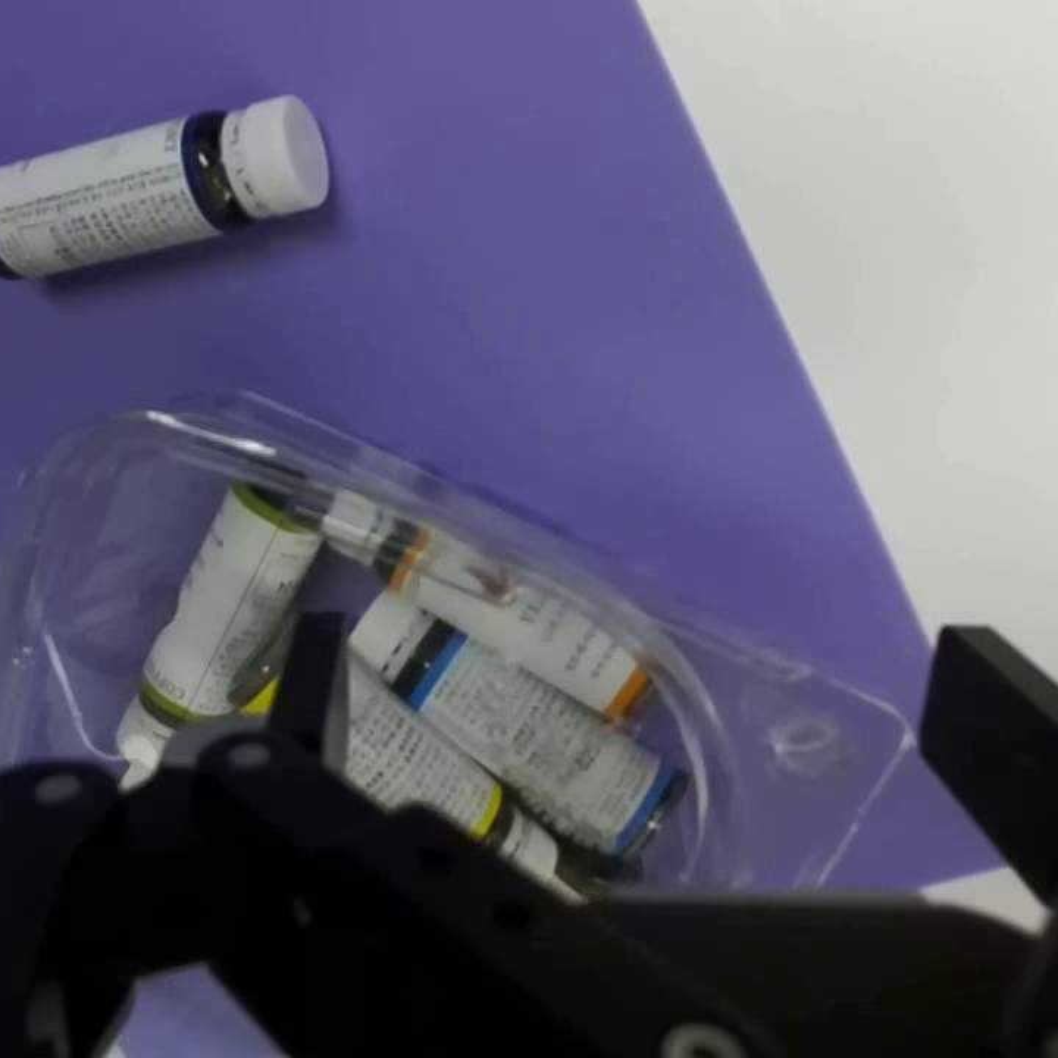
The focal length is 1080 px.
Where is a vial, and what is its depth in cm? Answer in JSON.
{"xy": [190, 178], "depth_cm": 21.8}
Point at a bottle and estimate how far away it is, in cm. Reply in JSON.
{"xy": [601, 791], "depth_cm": 23.4}
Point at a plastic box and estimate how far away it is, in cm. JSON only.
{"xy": [791, 744], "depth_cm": 17.6}
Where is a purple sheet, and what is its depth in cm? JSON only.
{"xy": [510, 313], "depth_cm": 23.2}
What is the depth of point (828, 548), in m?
0.228
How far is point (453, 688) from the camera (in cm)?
23.8
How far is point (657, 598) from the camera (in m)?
0.242
